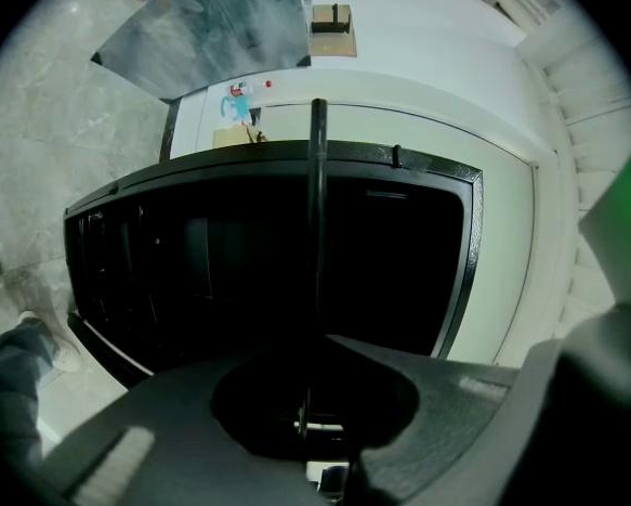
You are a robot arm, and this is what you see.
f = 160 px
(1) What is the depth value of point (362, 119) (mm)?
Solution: About 665 mm
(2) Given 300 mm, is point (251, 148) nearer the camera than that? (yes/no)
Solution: Yes
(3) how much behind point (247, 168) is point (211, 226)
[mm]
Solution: About 279 mm
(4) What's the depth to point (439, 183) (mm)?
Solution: About 126 mm
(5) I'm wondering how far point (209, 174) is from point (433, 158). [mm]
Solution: About 215 mm
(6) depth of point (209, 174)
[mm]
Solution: About 134 mm
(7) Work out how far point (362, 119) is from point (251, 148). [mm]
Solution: About 833 mm
